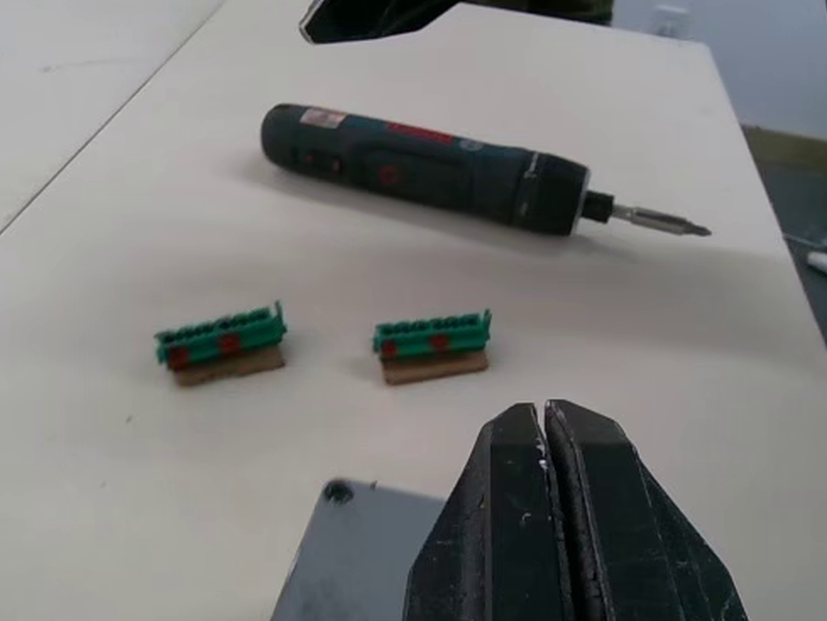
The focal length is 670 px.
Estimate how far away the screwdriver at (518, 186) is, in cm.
32.7
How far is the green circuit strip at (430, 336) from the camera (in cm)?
25.8
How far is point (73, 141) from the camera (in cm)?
33.6
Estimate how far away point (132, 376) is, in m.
0.242
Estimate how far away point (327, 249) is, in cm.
30.3
